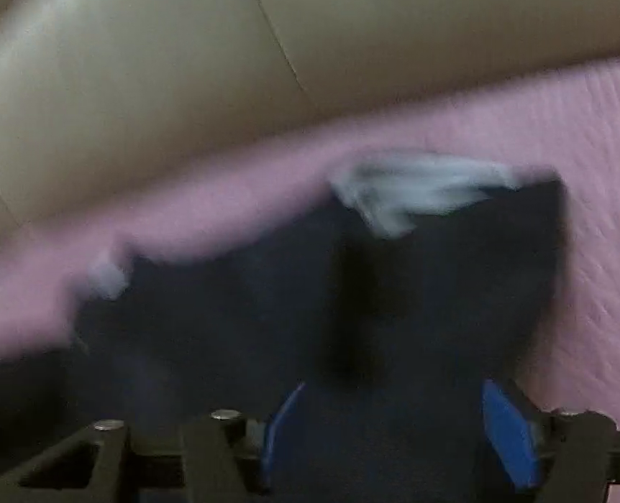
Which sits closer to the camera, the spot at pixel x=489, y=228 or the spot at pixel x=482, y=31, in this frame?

spot at pixel x=489, y=228

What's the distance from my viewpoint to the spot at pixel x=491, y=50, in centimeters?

43.6

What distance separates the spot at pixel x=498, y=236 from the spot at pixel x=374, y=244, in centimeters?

6.8

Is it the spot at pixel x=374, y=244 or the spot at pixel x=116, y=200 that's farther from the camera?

spot at pixel x=116, y=200

